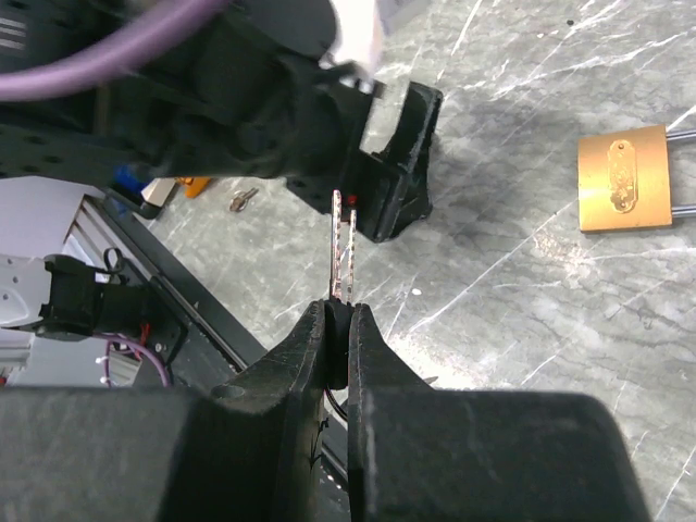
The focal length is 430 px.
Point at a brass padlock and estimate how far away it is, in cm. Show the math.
Pixel: (624, 195)
Edge pixels: (637, 129), (637, 227)
Size in pixels = 227 - 129 = 98 px
Real size ≈ 6.5 cm
Depth = focal length * real size / size in pixels = 430 * 6.5 / 98 = 28.5 cm
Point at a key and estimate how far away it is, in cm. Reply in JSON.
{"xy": [237, 203], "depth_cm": 50.3}
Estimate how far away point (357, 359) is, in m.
0.093
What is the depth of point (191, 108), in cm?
18.0
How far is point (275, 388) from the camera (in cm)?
7.6
